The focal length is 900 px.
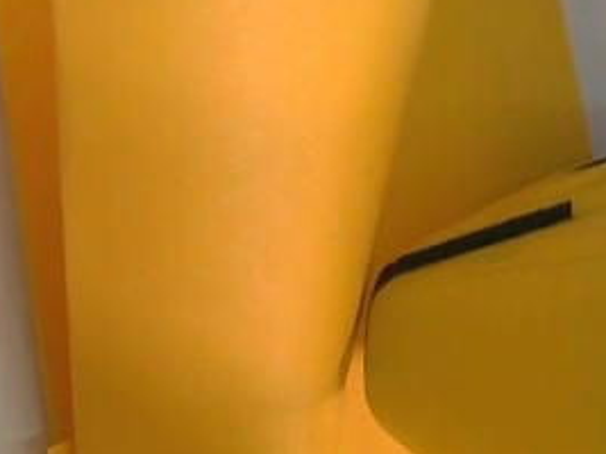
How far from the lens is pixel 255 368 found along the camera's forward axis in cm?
8.7

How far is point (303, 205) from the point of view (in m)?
0.087

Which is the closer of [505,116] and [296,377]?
[296,377]

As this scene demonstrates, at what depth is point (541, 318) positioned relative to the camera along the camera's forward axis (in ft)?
0.256

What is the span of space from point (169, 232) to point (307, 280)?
0.050ft

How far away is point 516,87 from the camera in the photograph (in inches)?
5.25

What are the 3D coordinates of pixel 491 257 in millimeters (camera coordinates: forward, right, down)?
(87, 18, 3)

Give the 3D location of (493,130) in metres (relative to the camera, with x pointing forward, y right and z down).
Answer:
(0.130, 0.027, -0.013)

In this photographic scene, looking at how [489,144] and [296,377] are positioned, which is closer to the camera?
[296,377]

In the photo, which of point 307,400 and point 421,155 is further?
point 421,155

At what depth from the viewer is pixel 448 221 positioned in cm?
12.2

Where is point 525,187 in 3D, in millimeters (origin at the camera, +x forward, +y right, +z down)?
(129, 31, -5)

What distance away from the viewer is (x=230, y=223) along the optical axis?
83 millimetres

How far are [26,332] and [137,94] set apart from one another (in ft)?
0.083

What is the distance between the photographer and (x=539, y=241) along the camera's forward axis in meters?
0.088

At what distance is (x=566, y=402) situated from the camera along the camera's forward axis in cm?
7.7

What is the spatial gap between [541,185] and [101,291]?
67 mm

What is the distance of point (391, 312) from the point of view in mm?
91

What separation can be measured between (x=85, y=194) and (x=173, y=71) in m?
0.013
